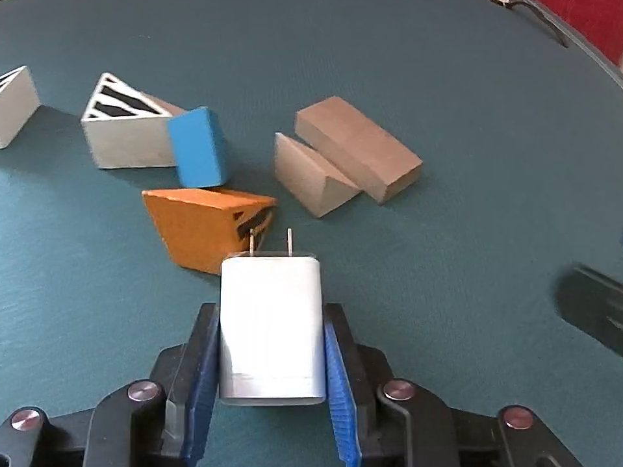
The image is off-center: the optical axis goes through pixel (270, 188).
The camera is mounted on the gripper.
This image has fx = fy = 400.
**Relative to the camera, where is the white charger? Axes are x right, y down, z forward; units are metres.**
-0.001, 0.026, 0.112

